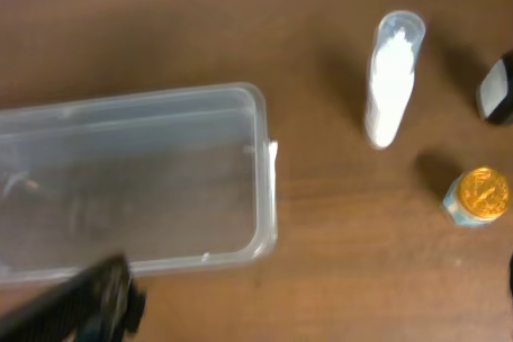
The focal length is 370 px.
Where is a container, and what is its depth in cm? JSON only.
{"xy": [478, 197], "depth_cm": 28.1}
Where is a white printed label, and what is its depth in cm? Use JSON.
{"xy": [493, 88], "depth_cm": 32.1}
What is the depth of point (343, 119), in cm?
37.3
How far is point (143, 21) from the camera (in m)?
0.448
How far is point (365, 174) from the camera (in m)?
0.350
